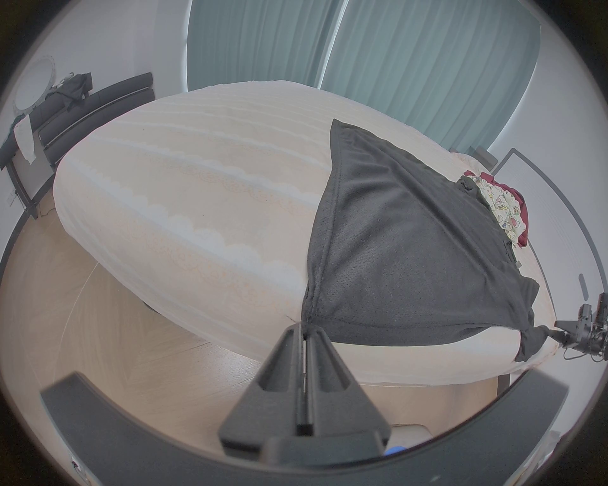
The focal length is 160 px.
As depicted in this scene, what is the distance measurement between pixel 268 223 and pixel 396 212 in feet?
0.440

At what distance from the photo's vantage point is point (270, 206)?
5.39 inches

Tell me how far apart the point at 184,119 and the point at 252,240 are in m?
0.319

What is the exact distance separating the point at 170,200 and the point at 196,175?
0.129 ft

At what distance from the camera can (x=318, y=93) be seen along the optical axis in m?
0.736

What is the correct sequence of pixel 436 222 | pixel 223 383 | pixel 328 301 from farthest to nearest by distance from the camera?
pixel 223 383
pixel 436 222
pixel 328 301

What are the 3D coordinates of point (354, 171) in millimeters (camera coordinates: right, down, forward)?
(64, -89, 190)

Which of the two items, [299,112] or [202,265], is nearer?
[202,265]

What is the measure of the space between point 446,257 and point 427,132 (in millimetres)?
1777

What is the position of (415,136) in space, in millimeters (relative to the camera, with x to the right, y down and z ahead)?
(590, -560, 667)

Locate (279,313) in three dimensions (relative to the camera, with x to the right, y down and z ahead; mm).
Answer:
(-16, 47, 104)

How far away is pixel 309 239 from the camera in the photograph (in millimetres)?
127

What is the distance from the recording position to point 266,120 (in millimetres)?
268

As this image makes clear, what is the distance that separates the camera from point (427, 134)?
3.788ft

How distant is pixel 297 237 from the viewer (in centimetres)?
12.5

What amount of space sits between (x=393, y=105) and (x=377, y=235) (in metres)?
1.699

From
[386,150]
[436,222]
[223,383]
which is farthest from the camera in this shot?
[223,383]

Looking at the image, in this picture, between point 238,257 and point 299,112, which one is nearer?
point 238,257

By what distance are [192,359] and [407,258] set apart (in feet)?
1.804

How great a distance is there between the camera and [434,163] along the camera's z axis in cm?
43.7

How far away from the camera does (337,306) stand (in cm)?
9.9

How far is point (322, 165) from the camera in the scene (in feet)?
0.649

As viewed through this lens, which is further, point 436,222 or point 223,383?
point 223,383
